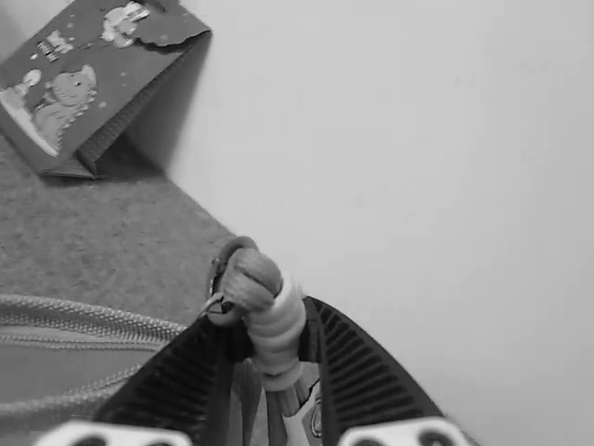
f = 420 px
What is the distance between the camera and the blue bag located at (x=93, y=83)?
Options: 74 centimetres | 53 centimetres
53 centimetres
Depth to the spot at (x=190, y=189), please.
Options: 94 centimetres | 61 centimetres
61 centimetres
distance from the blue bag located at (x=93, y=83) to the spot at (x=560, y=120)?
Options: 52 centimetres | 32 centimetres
52 centimetres
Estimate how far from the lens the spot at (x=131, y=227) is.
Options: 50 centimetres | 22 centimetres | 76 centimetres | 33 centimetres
50 centimetres
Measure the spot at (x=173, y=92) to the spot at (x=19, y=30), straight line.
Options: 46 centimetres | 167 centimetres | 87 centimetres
46 centimetres
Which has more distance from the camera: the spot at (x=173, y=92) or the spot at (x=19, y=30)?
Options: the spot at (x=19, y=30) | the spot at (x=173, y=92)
the spot at (x=19, y=30)
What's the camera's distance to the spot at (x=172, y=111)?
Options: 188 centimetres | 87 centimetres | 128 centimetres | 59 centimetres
59 centimetres
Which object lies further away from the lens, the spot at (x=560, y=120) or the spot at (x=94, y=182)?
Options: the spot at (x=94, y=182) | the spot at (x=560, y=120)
the spot at (x=94, y=182)
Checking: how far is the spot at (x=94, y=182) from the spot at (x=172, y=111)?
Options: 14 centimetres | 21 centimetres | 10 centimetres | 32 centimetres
14 centimetres
